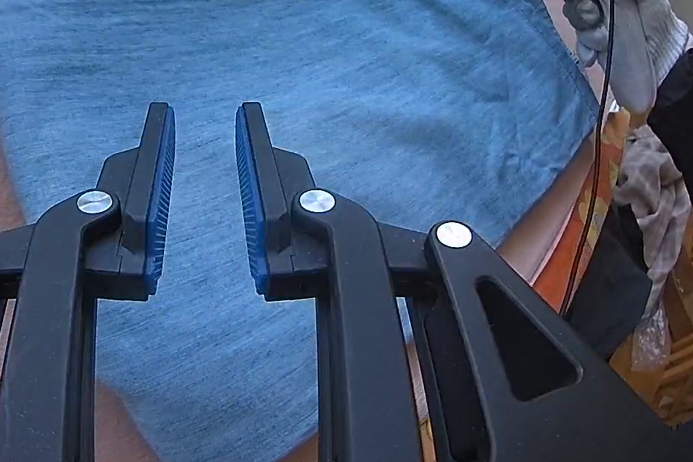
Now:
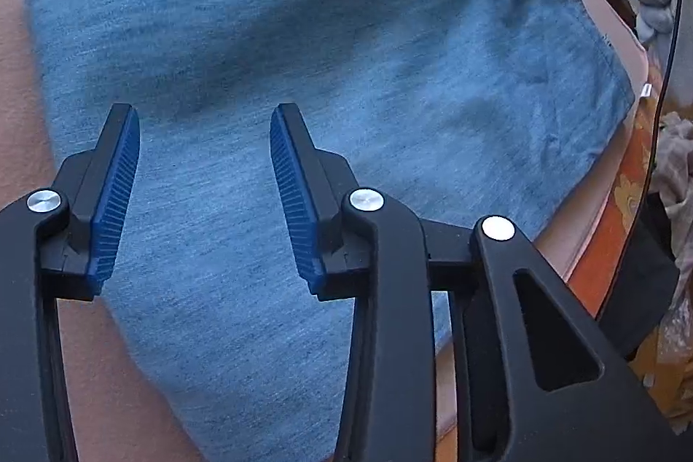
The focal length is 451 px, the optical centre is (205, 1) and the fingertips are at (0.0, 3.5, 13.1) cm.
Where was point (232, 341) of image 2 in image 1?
[178, 349]
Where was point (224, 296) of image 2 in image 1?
[169, 307]
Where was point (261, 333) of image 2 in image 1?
[207, 342]
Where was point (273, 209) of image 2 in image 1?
[219, 226]
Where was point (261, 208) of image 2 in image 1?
[205, 226]
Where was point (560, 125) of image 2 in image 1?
[519, 141]
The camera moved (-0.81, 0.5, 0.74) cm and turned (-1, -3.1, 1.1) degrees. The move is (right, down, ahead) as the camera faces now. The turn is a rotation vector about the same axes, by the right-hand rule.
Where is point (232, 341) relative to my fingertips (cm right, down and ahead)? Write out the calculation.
Same point in image 1: (178, 349)
Lens distortion: too large to triangulate
Depth by eye ≈ 12.4 cm
Right of the camera ≈ 0.9 cm
Down from the camera ≈ 11.9 cm
From the fingertips = (right, down, depth) - fingertips = (0.9, 11.9, 12.4) - (0.0, 3.5, 13.1) = (0.9, 8.4, -0.7) cm
Between the fingers? no
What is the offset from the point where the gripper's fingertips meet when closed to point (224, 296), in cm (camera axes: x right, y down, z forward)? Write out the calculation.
Same point in image 1: (169, 307)
Lens distortion: too large to triangulate
Depth by eye ≈ 13.7 cm
Right of the camera ≈ 0.7 cm
Down from the camera ≈ 10.7 cm
From the fingertips = (right, down, depth) - fingertips = (0.7, 10.7, 13.7) - (0.0, 3.5, 13.1) = (0.7, 7.2, 0.6) cm
Between the fingers? no
